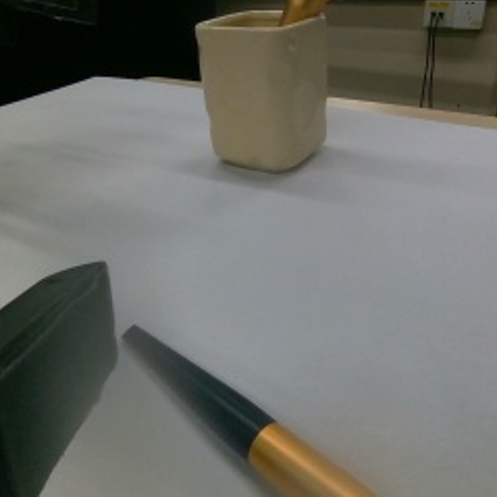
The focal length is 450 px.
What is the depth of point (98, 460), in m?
0.166
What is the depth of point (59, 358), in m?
0.067
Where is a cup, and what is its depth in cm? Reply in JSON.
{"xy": [265, 86], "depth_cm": 32.0}
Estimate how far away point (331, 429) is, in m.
0.172
